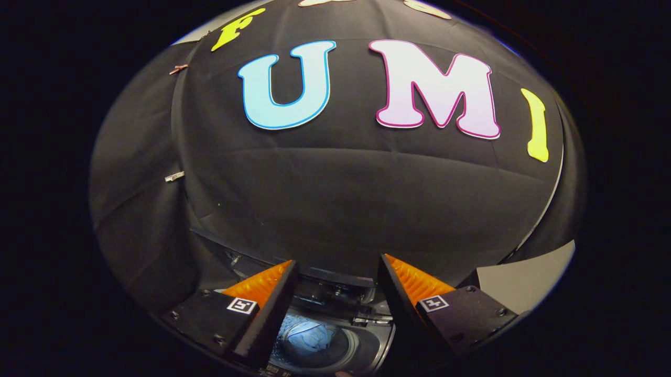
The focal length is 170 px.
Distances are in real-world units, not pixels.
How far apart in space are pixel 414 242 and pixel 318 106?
0.56m

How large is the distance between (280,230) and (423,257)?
57.3 cm

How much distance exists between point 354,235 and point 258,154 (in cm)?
44.3

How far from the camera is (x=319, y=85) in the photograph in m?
0.35

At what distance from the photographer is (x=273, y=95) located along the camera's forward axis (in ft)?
1.27

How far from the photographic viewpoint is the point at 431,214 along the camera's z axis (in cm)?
45.6

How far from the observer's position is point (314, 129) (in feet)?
1.38

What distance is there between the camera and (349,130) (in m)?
0.41

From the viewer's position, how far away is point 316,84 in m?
0.35

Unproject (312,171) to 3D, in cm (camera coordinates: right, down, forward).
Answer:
(-8.0, -8.0, 48.6)

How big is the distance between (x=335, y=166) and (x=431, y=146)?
0.26m

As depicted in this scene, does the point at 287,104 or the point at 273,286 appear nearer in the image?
the point at 273,286

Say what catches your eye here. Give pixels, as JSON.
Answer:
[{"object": "light blue garment", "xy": [309, 337]}, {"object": "washing machine", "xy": [367, 343]}]

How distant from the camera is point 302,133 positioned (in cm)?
43.4

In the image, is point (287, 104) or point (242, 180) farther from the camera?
point (242, 180)

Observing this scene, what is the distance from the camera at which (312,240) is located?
0.63 meters

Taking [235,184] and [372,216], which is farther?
[235,184]

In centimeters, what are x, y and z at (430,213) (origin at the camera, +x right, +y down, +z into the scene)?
(26.6, 6.2, 45.6)
